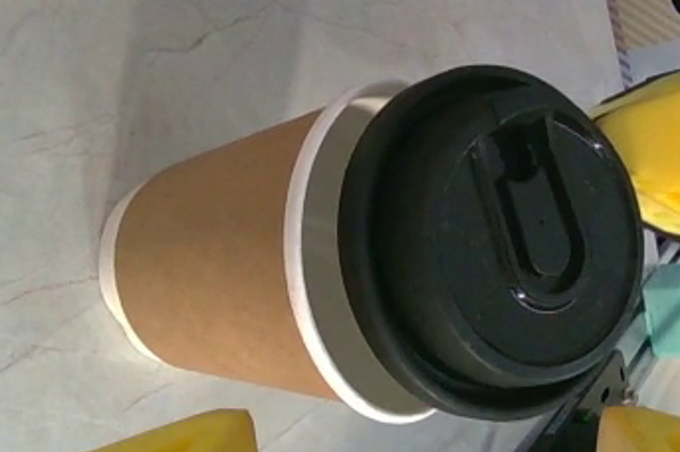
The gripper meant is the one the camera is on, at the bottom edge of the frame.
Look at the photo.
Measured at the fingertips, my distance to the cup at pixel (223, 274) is 10 centimetres.
